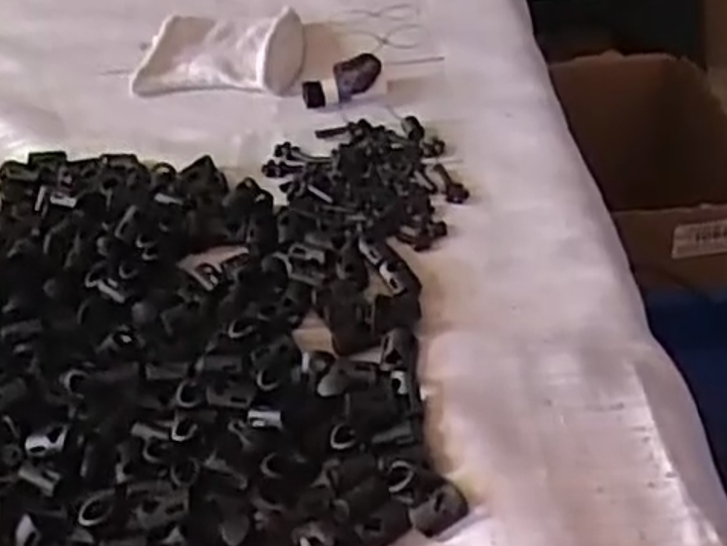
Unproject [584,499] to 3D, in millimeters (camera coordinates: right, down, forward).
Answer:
(80, 81, 349)

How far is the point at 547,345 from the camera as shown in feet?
1.271

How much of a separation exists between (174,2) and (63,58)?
0.079 metres

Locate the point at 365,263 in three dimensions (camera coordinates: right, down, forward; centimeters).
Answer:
(0.1, -0.5, 43.1)

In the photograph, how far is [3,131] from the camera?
0.531 m

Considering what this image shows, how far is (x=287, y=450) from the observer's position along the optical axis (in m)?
0.362

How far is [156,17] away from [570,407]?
0.376m

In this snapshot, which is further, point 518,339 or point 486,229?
point 486,229

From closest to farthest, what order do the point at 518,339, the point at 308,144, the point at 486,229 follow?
the point at 518,339 → the point at 486,229 → the point at 308,144

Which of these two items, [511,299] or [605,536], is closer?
[605,536]

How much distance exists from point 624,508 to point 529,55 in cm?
26.7

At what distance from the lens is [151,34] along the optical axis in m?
0.588

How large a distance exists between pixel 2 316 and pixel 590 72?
527mm

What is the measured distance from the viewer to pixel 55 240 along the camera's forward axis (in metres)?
0.438

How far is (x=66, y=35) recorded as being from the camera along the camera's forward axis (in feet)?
1.989

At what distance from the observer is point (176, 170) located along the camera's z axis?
1.620ft

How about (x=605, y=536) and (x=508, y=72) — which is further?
(x=508, y=72)

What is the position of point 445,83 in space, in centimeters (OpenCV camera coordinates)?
(4.5, -10.5, 52.0)

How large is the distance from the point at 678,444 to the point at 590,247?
0.096 metres

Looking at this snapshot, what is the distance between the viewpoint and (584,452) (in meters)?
0.362

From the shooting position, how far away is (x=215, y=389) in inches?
15.08

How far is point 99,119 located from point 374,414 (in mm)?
269

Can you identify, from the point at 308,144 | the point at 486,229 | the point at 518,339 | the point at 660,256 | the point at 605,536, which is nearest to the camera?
the point at 605,536
